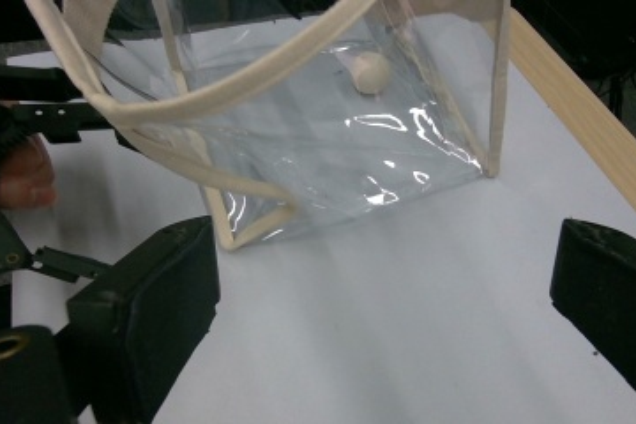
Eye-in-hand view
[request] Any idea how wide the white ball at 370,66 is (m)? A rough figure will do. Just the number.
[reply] 0.04
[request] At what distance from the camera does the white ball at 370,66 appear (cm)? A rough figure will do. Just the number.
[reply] 41
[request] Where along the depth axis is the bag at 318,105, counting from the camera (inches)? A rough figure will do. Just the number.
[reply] 15
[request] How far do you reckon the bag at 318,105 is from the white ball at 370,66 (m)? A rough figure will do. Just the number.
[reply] 0.08
